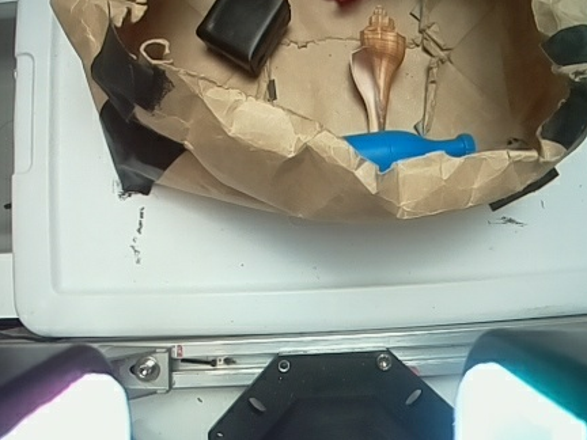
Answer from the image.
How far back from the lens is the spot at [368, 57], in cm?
28.6 centimetres
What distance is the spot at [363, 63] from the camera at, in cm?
28.7 centimetres
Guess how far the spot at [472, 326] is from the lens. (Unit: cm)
30.4 centimetres
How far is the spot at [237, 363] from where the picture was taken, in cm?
30.4 centimetres
